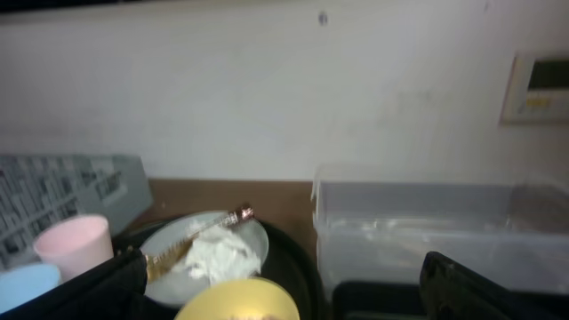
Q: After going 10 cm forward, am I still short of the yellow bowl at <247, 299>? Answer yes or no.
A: Yes.
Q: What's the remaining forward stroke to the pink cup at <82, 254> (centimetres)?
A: 18.1
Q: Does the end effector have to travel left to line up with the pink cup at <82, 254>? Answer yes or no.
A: Yes.
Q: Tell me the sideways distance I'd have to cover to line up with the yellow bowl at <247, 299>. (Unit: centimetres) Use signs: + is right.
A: -3.8
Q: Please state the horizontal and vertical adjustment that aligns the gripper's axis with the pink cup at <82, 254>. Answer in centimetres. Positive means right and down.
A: [-23.2, 16.6]
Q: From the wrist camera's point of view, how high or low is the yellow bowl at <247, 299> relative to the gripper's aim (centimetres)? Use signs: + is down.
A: 19.5
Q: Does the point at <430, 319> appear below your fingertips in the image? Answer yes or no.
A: Yes.
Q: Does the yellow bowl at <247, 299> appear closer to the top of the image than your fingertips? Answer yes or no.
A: No.
